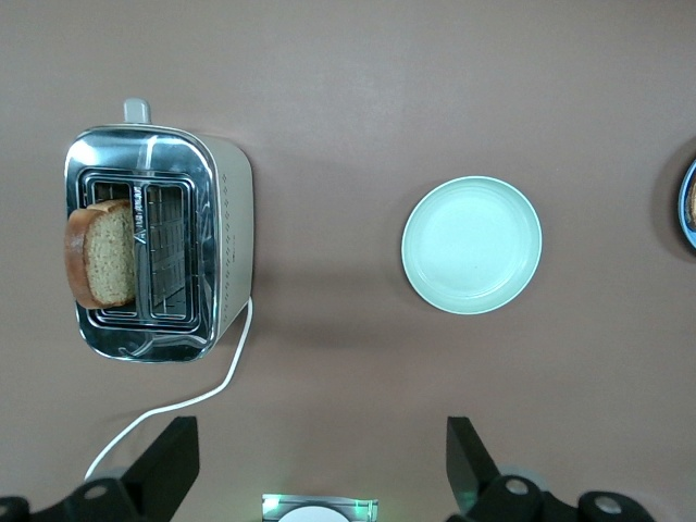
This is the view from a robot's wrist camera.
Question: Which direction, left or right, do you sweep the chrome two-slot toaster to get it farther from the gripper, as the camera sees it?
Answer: left

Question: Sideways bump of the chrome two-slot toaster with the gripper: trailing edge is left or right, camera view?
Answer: right

